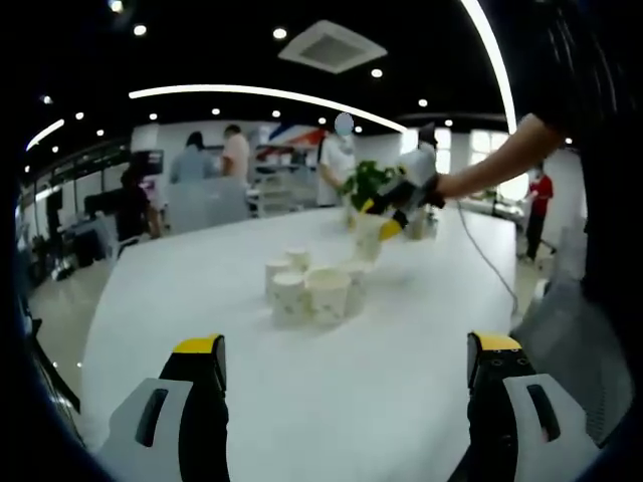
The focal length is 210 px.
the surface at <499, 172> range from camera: 31.3 centimetres
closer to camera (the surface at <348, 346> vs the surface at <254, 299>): the surface at <348, 346>
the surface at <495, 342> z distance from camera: 7.8 centimetres
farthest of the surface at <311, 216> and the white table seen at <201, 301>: the surface at <311, 216>
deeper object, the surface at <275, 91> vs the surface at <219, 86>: the surface at <275, 91>
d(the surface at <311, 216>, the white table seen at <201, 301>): 91.2 centimetres
